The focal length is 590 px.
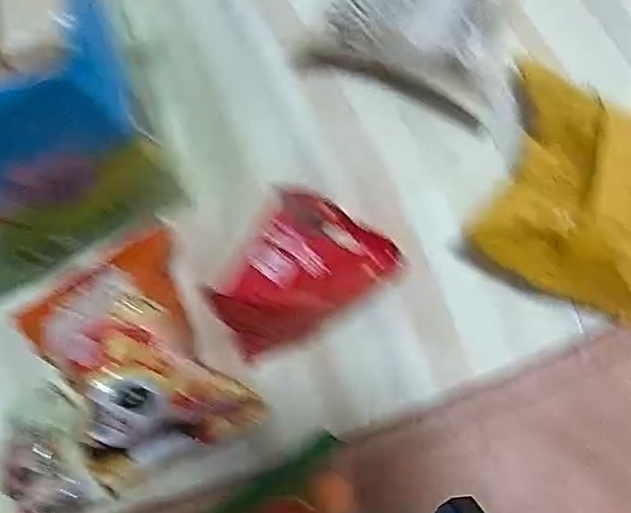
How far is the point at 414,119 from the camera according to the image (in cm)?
24.1

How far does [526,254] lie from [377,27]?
12.2 centimetres

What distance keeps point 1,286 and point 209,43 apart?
15.6 centimetres

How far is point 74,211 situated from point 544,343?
0.191 meters

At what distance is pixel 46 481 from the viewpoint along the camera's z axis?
236mm

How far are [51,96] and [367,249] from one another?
11.8 cm

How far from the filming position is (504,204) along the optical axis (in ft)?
0.691

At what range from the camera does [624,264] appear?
0.191 m

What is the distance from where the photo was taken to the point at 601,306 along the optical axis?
203 millimetres

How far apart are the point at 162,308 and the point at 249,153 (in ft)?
0.255

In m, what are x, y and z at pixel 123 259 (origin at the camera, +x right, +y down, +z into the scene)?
(-0.084, 0.001, 0.251)

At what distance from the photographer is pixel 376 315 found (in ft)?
0.746

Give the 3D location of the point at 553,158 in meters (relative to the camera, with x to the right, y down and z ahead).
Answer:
(0.092, -0.040, 0.213)

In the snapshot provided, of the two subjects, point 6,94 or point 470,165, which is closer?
point 6,94

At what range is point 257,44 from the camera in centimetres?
26.9

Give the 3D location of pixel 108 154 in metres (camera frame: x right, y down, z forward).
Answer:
(-0.073, -0.038, 0.200)

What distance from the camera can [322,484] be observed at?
21.3 cm

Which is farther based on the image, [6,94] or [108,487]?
[108,487]

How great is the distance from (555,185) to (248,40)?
6.11 inches

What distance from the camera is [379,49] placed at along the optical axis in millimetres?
248

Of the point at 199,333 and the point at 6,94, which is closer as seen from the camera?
the point at 6,94
